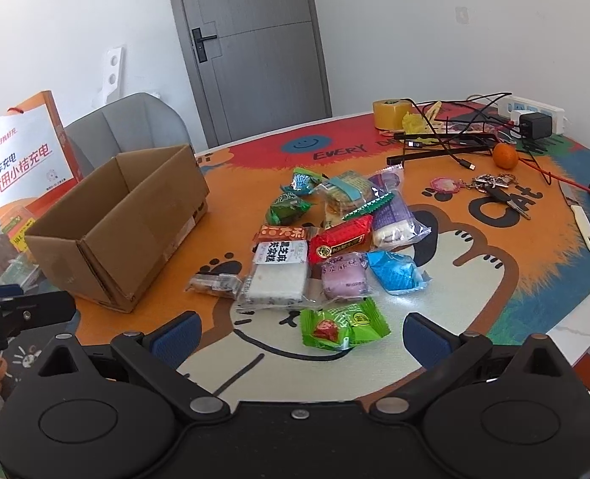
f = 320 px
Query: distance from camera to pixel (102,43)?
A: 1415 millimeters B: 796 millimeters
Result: A
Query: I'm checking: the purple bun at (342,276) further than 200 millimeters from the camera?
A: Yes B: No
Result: A
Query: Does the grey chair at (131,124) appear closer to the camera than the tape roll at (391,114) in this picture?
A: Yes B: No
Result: B
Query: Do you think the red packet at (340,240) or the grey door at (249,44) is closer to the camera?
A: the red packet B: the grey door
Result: A
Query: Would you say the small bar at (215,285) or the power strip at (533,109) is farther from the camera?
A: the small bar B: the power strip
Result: B
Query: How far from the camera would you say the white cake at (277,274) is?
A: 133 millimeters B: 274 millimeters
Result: B
